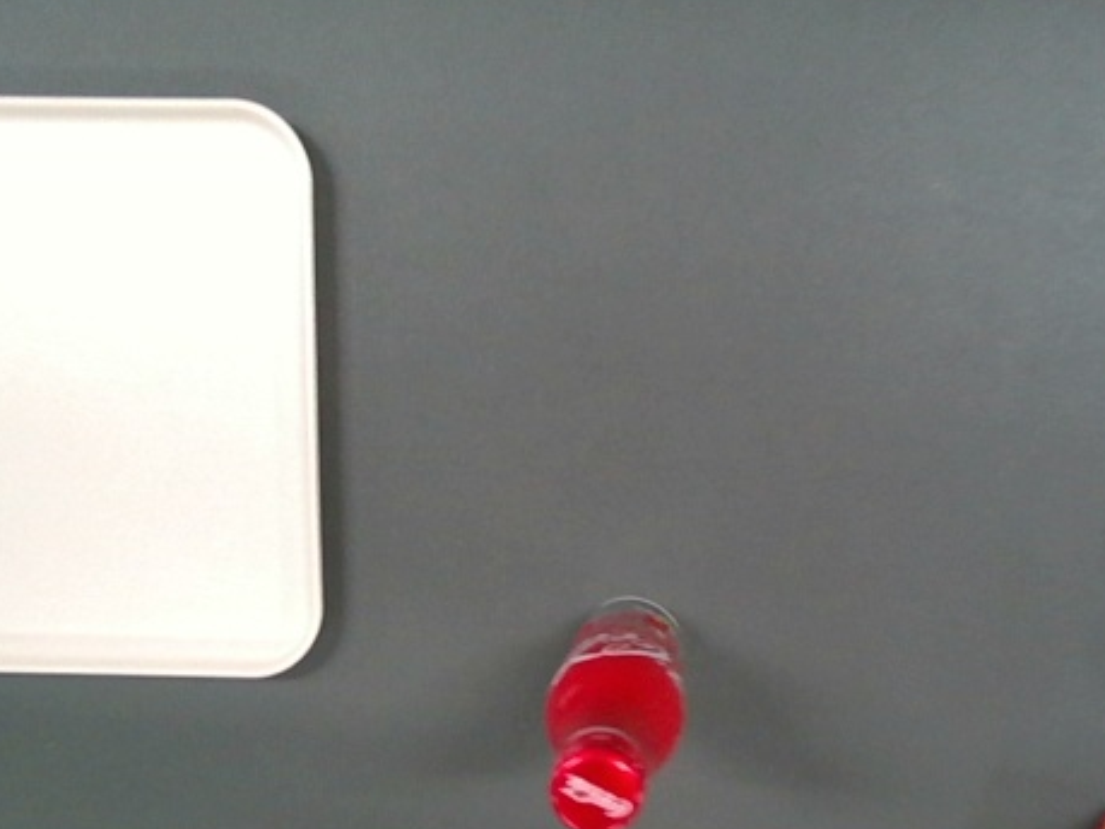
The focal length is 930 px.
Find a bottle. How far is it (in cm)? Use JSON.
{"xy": [617, 714], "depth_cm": 31.1}
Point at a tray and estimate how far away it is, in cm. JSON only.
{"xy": [97, 439], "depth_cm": 43.5}
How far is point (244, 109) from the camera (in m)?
0.413
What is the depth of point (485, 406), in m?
0.434
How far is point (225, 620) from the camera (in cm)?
44.8
